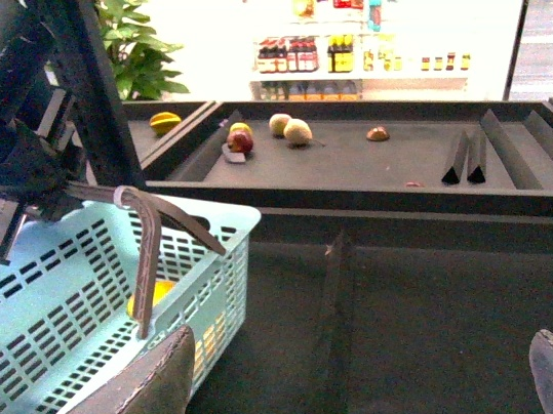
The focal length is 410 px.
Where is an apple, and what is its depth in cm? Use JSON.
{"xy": [240, 140], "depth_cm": 136.5}
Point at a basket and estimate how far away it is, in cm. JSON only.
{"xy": [69, 338], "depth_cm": 58.4}
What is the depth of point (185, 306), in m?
0.43
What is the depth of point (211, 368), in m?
0.58
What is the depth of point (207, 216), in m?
0.54
